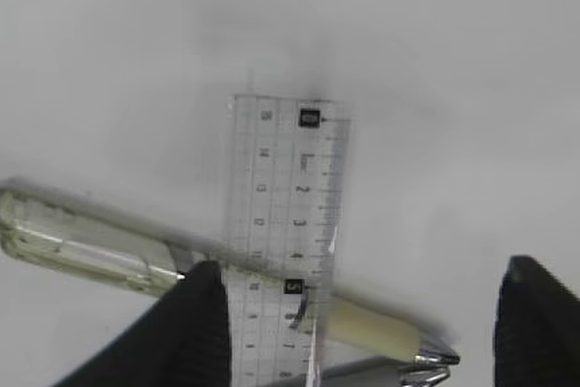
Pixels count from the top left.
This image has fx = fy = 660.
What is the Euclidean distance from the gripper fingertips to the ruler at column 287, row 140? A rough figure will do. 6cm
